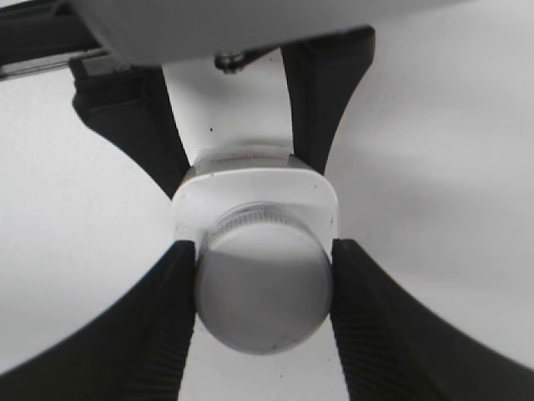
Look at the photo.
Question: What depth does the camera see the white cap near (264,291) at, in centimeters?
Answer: Roughly 10.8 centimeters from the viewpoint.

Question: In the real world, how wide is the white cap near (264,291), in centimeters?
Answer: roughly 3.6 centimeters

